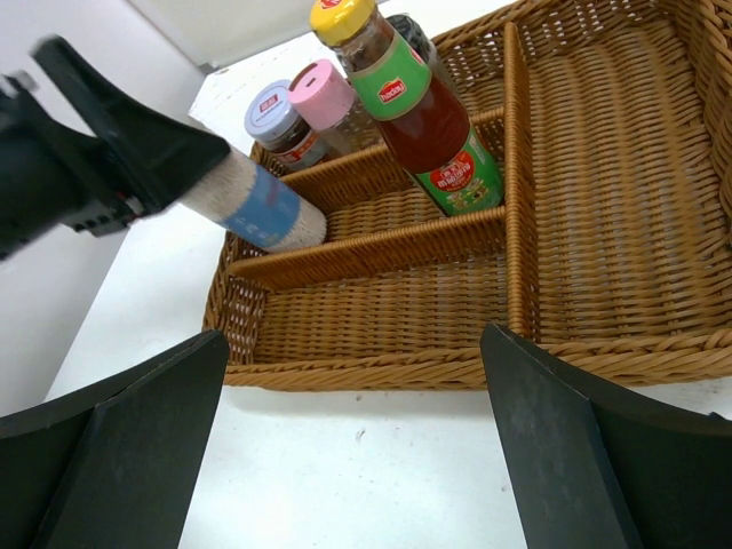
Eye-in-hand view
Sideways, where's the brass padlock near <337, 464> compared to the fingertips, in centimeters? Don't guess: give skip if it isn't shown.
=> skip
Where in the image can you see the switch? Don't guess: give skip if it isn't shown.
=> skip
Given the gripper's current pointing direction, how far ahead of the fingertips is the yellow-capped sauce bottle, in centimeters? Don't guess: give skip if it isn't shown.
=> 14.9 centimetres
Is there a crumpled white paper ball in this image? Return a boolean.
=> false
